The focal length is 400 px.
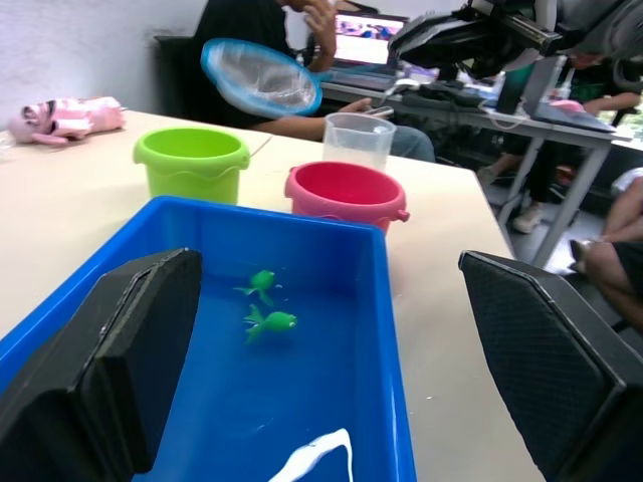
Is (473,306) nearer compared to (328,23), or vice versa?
(473,306)

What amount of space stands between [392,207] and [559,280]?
27.2 cm

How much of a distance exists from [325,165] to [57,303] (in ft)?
0.89

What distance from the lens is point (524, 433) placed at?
73 mm

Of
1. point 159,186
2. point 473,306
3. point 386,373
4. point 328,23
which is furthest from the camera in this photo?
point 328,23

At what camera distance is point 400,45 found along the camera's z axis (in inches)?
11.98

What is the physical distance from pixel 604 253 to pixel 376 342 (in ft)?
4.07

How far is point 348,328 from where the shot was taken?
11.89 inches

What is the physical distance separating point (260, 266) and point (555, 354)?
0.28 m

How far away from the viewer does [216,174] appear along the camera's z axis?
0.38 metres

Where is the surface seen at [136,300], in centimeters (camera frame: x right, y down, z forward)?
(-3.0, 1.0, 6.6)

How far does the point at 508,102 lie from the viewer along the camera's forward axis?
1.15 m

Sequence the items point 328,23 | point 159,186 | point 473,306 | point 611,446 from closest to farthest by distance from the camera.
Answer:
1. point 611,446
2. point 473,306
3. point 159,186
4. point 328,23

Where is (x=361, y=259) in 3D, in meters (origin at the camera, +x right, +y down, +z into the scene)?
(0.036, 0.017, 0.322)

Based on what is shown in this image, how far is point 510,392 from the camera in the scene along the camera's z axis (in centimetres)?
7.7

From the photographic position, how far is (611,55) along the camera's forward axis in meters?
0.31

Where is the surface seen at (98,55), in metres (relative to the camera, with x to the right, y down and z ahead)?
(-0.446, -0.375, 0.809)

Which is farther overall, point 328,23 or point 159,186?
point 328,23

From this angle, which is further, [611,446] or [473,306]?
[473,306]

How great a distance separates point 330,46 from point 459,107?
441 millimetres

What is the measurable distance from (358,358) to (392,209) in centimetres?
13.6

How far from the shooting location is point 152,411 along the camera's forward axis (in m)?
0.07

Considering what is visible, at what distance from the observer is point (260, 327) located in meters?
0.29
